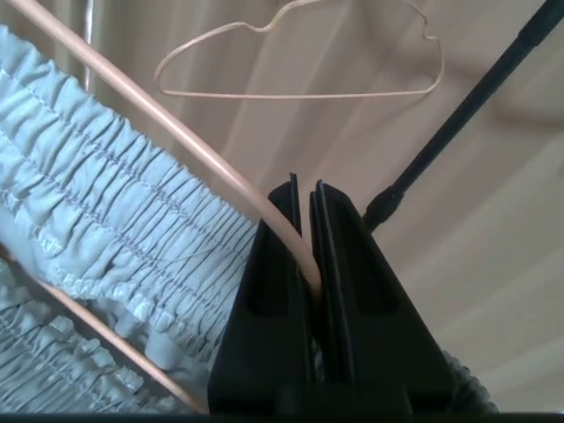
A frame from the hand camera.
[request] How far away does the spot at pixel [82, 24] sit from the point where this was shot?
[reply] 26.5 in
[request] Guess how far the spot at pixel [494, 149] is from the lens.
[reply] 27.2 in
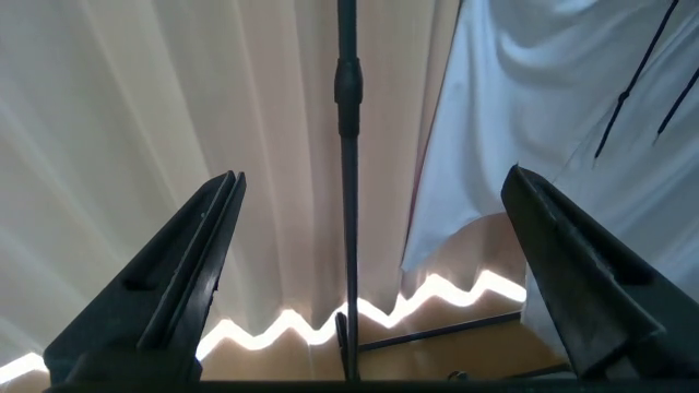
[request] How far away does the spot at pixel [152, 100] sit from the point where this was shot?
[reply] 22.8 in
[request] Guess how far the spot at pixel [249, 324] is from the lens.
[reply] 40.7 in
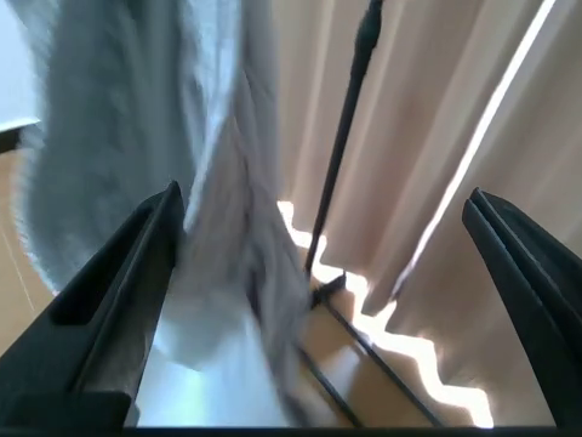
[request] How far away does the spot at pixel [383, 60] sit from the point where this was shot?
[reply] 29.8 in
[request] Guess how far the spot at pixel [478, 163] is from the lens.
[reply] 27.7 in
